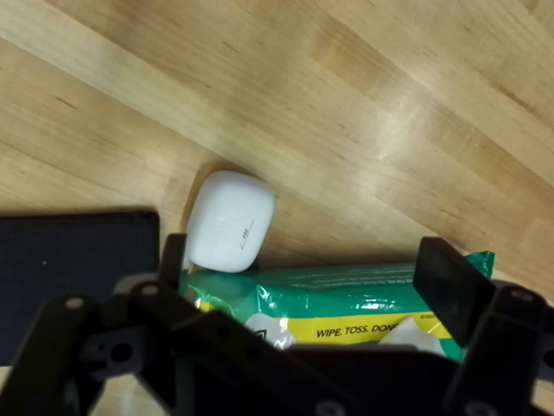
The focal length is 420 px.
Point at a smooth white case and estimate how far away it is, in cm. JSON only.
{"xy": [231, 223], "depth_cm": 24.9}
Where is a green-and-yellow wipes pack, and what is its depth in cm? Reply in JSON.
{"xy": [319, 307], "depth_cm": 26.3}
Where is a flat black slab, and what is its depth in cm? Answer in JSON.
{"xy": [50, 282], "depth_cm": 25.0}
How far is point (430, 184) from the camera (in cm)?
31.2
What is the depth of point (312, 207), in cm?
29.4
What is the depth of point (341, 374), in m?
0.088
